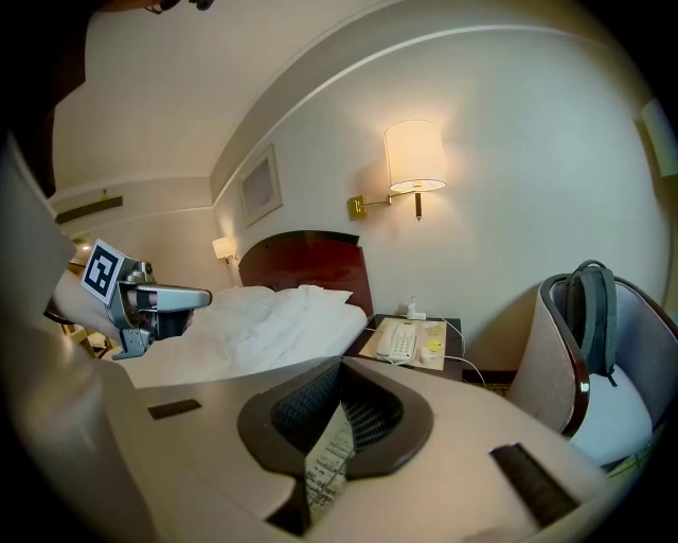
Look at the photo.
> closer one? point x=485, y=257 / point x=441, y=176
Going with point x=441, y=176.
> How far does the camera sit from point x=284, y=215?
1.31 meters or so.
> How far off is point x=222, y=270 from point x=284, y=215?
Roughly 2.10 meters.
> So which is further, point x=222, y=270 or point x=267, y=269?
Point x=222, y=270.
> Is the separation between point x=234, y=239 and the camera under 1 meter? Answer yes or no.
no
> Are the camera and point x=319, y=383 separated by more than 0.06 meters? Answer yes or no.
yes
